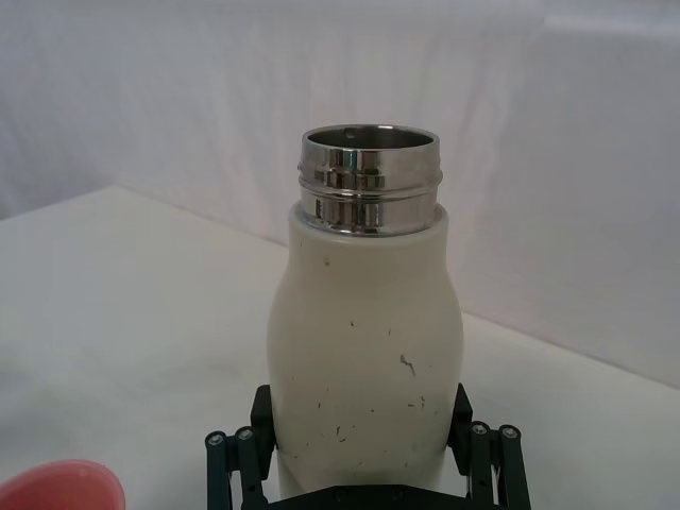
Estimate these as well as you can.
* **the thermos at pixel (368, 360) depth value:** 0.121 metres.
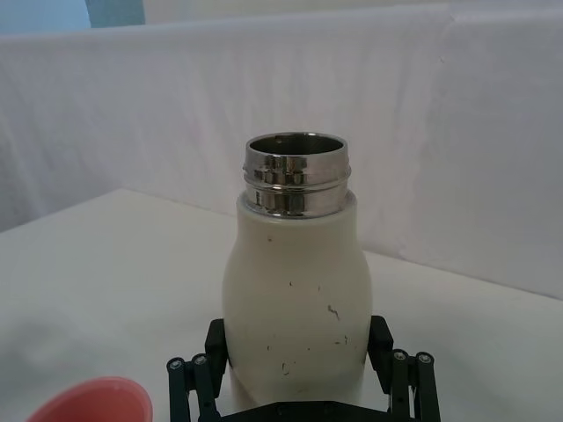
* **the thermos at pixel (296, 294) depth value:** 0.130 metres.
